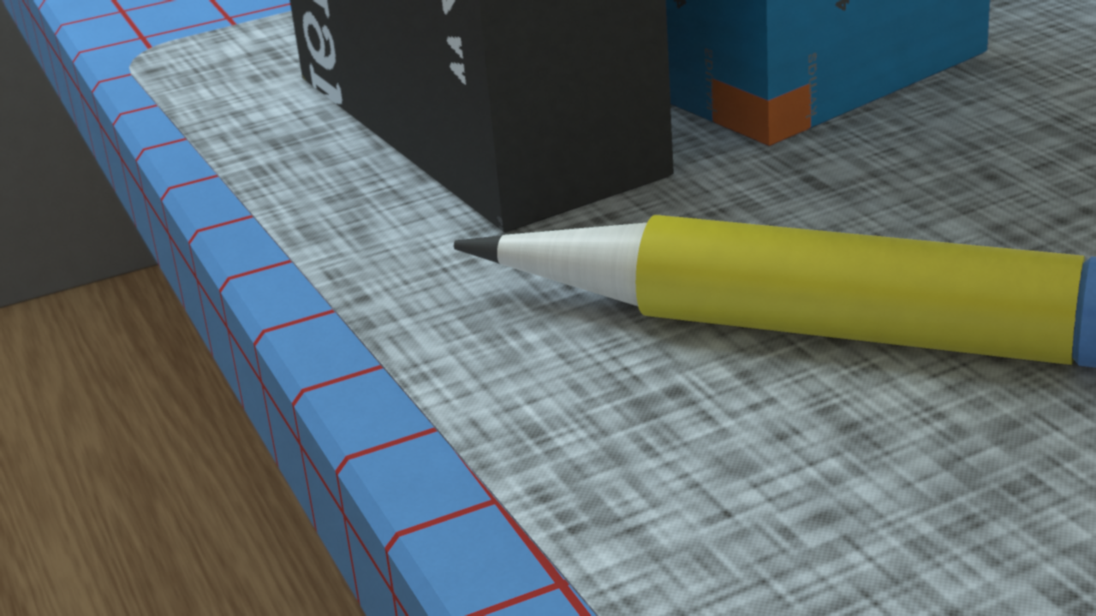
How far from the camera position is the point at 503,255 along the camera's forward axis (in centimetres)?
29.5

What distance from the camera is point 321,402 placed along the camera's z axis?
0.911ft

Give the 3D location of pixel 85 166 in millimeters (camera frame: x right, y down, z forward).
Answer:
(-499, -153, 1891)

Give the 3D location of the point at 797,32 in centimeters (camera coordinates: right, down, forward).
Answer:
(4.8, -5.3, 33.5)

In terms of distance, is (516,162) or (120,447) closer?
(516,162)

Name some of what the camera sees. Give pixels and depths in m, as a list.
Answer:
- marker (825,283): 0.271 m

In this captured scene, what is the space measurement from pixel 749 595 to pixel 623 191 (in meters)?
0.119

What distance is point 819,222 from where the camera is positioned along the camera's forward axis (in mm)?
315

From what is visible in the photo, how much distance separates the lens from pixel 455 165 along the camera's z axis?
0.329 meters

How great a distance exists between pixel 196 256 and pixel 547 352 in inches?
3.22

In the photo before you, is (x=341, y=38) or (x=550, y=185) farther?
(x=341, y=38)

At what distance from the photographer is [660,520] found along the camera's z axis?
244 mm

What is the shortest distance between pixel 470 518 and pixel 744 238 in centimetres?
6.6

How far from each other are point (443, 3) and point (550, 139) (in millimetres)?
31

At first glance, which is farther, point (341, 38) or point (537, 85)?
point (341, 38)

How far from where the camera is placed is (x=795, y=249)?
0.899ft

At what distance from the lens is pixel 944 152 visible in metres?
0.335

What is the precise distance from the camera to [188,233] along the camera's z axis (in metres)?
0.335
